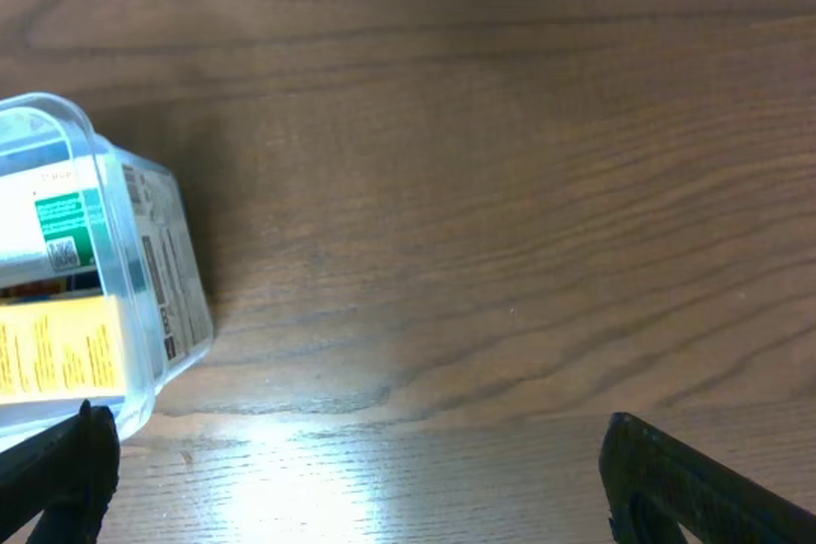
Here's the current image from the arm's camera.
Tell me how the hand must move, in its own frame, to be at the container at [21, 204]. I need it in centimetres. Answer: To get to the container: 13.3 centimetres to the left, 1.5 centimetres up and 11.2 centimetres forward.
